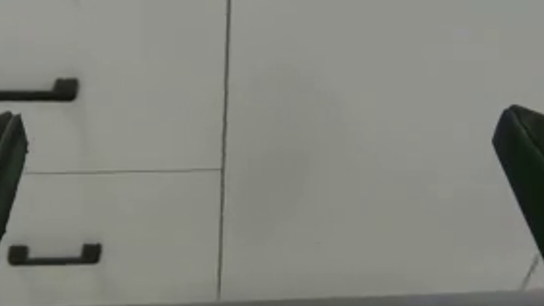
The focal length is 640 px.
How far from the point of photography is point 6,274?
28.11 inches

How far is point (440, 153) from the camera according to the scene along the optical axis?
0.682 meters

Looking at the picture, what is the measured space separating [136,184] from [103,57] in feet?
0.500

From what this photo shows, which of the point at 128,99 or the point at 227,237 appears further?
the point at 227,237

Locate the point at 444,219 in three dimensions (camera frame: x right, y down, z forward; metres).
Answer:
(0.194, 0.077, 0.743)

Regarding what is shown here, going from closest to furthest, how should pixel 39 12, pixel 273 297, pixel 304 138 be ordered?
1. pixel 39 12
2. pixel 304 138
3. pixel 273 297

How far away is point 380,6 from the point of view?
57.0cm

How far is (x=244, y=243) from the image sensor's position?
28.75 inches

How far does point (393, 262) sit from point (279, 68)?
31.1 cm

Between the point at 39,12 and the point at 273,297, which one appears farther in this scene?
the point at 273,297

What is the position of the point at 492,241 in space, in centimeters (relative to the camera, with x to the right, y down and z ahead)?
(26.0, 10.6, 77.7)

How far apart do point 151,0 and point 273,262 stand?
352 mm

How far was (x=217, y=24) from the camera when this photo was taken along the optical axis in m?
0.561

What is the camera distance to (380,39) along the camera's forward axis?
0.591m

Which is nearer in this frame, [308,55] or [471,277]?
[308,55]

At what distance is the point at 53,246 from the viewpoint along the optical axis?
0.701 m

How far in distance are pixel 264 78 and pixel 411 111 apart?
0.154 metres

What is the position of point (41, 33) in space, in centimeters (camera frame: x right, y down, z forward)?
(-20.4, -10.5, 54.8)

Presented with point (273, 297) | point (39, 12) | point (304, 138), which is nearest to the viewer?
point (39, 12)

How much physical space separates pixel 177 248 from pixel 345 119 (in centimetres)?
24.6

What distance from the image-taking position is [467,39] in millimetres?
603

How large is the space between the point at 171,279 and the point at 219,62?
0.299 meters

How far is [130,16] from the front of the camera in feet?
1.796
